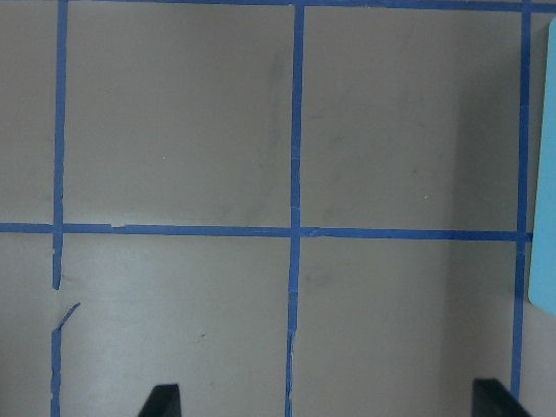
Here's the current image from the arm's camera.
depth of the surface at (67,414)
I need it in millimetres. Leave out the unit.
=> 506
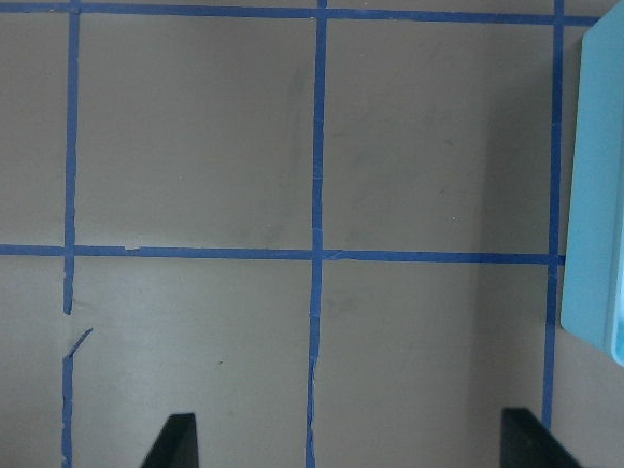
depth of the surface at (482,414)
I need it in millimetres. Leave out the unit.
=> 508
